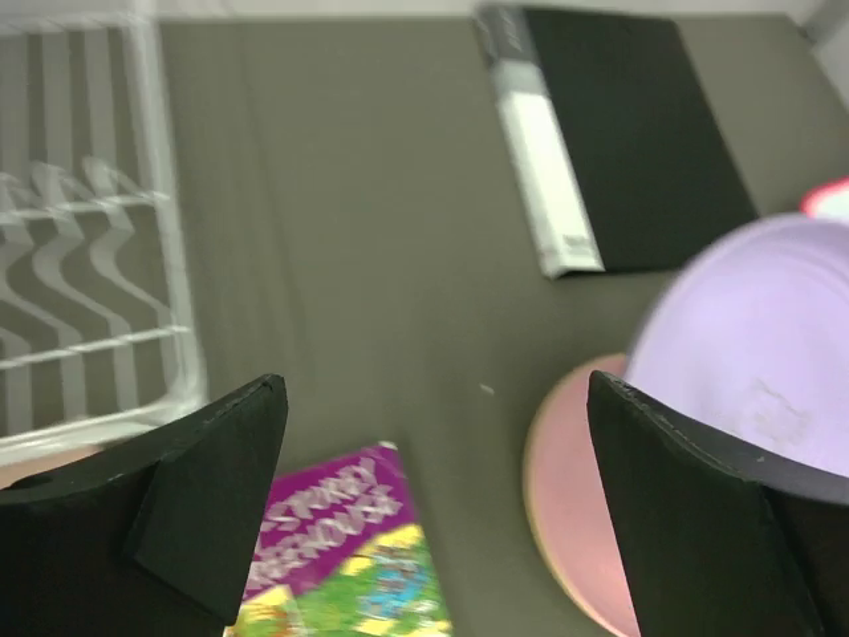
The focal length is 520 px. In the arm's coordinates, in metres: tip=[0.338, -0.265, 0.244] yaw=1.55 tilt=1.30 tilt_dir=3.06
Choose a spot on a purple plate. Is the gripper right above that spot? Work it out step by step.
Purple plate: at (770, 345)
Where the gripper would land: (371, 476)
Offset right in the image: about 0.168 m
Offset up in the image: about 0.045 m
Image right, in the arm's axes = (cos(yaw), sin(yaw)) = (cos(1.55), sin(1.55)) = (0.021, 1.000)
Image up, in the arm's axes = (-sin(yaw), cos(yaw)) = (-1.000, 0.021)
Move = offset right * image right + offset up * image up = 0.168 * (0.021, 1.000) + 0.045 * (-1.000, 0.021) = (-0.041, 0.169) m
New position = tip + move = (0.338, -0.265) + (-0.041, 0.169) = (0.297, -0.096) m
Length of the move = sqrt((-0.041)^2 + 0.169^2) = 0.174 m
Lined up (within 0.02 m)? 0.174 >= 0.02, so no
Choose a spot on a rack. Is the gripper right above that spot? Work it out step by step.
Rack: at (80, 266)
Where the gripper would land: (371, 476)
Offset right in the image: about -0.219 m
Offset up in the image: about 0.143 m
Image right, in the arm's axes = (cos(yaw), sin(yaw)) = (cos(1.55), sin(1.55)) = (0.021, 1.000)
Image up, in the arm's axes = (-sin(yaw), cos(yaw)) = (-1.000, 0.021)
Move = offset right * image right + offset up * image up = -0.219 * (0.021, 1.000) + 0.143 * (-1.000, 0.021) = (-0.148, -0.216) m
New position = tip + move = (0.338, -0.265) + (-0.148, -0.216) = (0.190, -0.481) m
Length of the move = sqrt((-0.148)^2 + (-0.216)^2) = 0.262 m
Lined up (within 0.02 m)? 0.262 >= 0.02, so no
